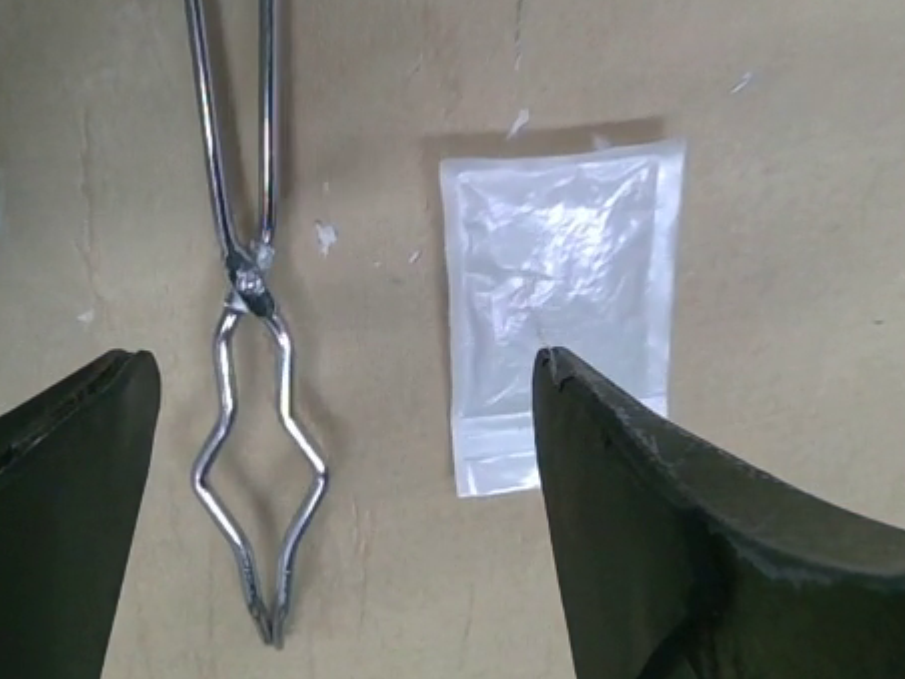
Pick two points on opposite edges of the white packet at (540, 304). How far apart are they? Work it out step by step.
True size ≈ 5.8 cm
Endpoints: (448, 312), (673, 294)
Apparent size = √((673 - 448)² + (312 - 294)²) = 226 px
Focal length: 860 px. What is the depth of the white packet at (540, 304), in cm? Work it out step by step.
Distance from the camera = focal length × true size / apparent size = 860 × 5.8 / 226 = 22.1 cm
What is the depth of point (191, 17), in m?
0.194
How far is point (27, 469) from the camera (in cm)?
9.3
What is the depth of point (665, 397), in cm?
23.4
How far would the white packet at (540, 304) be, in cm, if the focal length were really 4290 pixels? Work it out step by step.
Distance from the camera = focal length × true size / apparent size = 4290 × 5.8 / 226 = 110.1 cm
